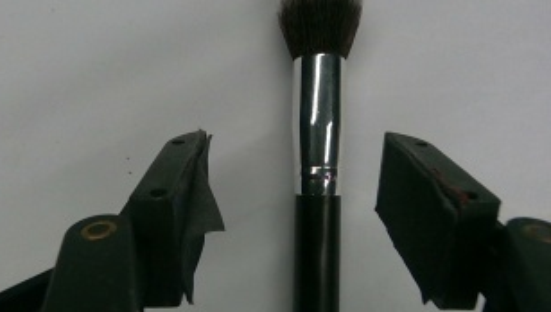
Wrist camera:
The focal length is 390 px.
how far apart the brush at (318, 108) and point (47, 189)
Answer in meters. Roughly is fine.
Around 0.11 meters.
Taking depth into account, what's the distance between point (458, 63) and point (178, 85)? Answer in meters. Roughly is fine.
They're about 0.12 meters apart.
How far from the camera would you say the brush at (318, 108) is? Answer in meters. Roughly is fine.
Close to 0.14 meters.
